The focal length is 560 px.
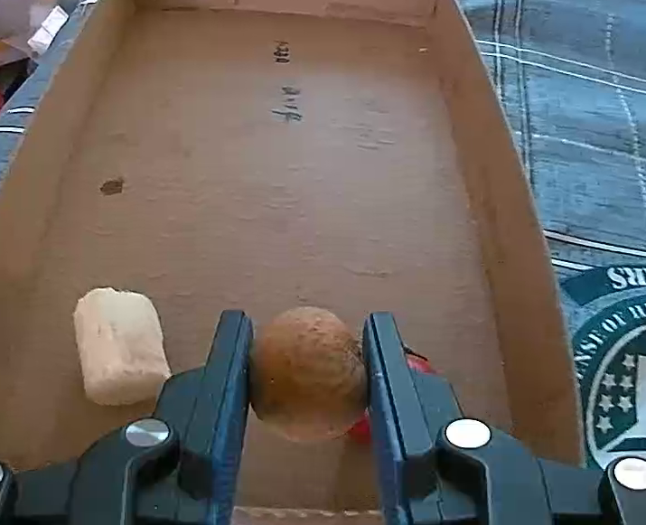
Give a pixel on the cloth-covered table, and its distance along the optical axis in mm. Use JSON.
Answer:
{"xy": [631, 79], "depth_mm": 323}

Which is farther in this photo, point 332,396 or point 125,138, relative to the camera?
point 125,138

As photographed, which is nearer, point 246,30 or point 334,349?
point 334,349

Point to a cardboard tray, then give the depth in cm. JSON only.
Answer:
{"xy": [260, 152], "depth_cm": 25.7}

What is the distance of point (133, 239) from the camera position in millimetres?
224

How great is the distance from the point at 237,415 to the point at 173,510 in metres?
0.026

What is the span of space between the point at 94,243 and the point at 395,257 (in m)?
0.126

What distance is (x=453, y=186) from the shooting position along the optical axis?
0.257m

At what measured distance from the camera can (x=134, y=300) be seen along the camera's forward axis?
7.14 inches

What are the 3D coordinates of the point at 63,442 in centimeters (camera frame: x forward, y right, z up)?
(17.5, -9.0, -6.6)

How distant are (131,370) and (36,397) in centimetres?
5.1

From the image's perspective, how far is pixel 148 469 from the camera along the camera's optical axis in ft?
0.249

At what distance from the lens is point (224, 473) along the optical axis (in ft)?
0.265

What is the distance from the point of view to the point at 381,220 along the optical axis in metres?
0.242

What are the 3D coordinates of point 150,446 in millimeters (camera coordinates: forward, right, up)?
(78, -26, -28)

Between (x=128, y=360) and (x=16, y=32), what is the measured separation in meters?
0.759

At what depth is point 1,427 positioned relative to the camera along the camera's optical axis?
0.173m

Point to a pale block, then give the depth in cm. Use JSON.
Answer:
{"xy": [120, 357], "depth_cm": 16.6}

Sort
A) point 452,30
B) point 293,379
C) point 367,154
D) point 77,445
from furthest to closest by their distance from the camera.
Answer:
point 452,30 > point 367,154 > point 77,445 > point 293,379

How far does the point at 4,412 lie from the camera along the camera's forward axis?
176mm
